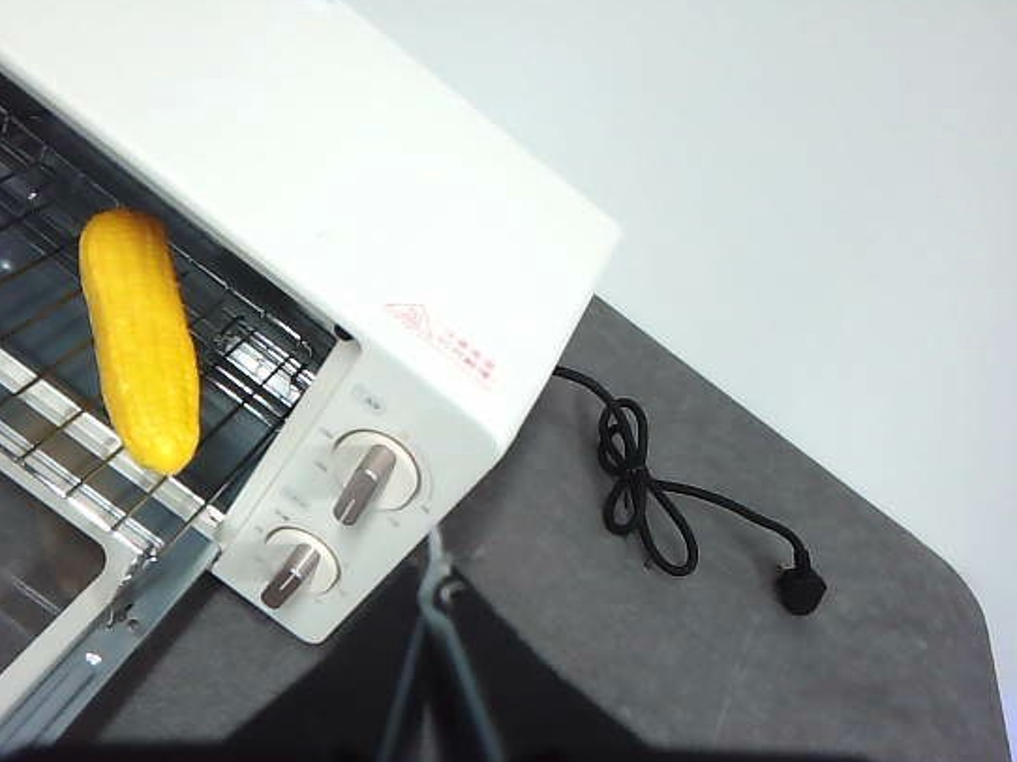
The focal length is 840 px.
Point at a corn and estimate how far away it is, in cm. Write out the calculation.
Position in the image: (130, 288)
Endpoints: (96, 350), (188, 333)
Size in pixels = sqrt((188 - 96)^2 + (350 - 333)^2) = 94 px
Real size ≈ 3.8 cm
Distance = focal length * real size / size in pixels = 840 * 3.8 / 94 = 34.0 cm
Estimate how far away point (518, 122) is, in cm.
76.2
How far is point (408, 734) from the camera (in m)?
0.10
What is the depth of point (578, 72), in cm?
71.7
